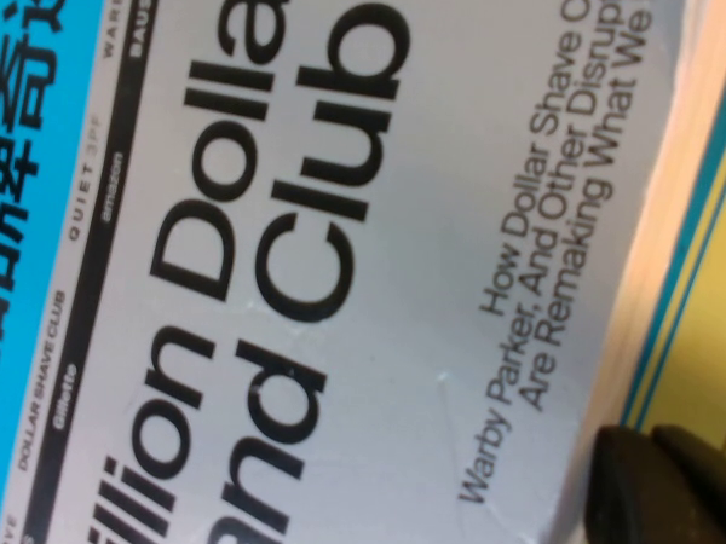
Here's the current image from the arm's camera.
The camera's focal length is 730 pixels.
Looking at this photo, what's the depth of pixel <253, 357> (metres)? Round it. 0.14 m.
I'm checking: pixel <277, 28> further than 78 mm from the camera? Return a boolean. True
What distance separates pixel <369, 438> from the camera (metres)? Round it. 0.13 m.
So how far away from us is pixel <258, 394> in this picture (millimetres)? 144 mm.
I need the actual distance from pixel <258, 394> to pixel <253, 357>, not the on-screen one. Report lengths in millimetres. 7 mm.
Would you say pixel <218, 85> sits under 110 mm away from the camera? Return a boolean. False
